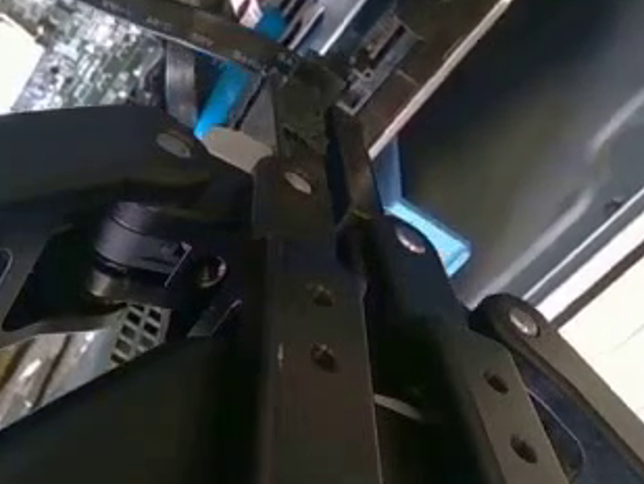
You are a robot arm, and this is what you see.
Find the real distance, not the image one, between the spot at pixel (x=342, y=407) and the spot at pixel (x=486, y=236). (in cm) About 14.5 cm
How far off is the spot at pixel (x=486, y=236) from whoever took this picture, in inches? About 8.6 in
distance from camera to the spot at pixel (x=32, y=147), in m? About 0.092 m
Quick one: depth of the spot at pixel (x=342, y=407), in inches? About 3.1 in
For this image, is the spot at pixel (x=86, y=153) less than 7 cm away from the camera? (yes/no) No
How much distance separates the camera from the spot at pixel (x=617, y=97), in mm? About 204 mm
